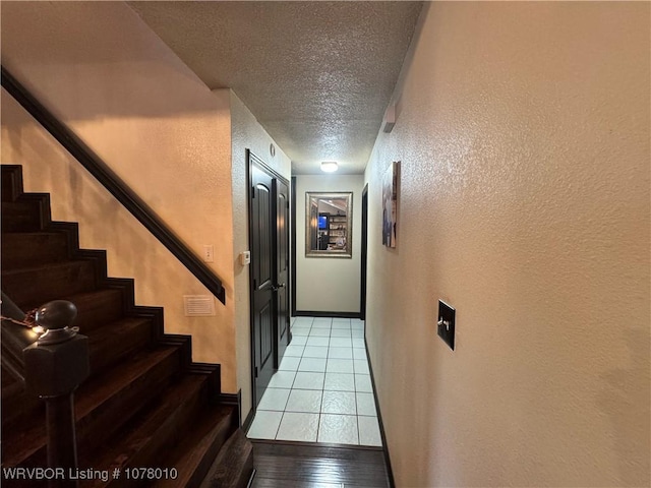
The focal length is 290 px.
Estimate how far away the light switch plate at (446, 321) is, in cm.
89.0
